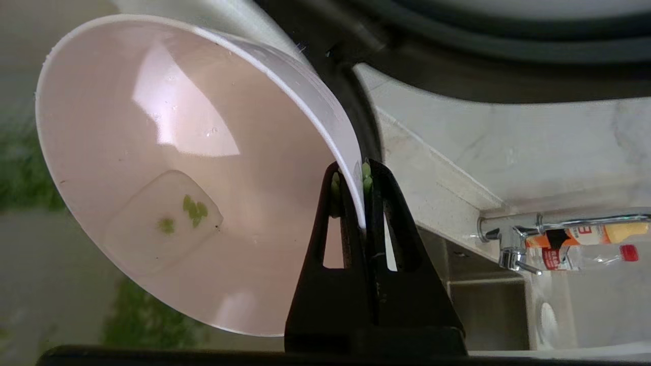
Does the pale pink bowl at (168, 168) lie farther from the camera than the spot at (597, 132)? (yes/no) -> No.
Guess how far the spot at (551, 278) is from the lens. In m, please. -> About 0.790 metres.
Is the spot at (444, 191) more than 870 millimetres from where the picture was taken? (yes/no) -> No.
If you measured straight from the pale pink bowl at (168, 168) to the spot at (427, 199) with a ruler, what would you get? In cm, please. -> About 43.1 centimetres.
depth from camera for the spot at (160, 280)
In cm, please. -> About 17.5 centimetres.
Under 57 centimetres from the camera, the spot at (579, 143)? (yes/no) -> Yes.
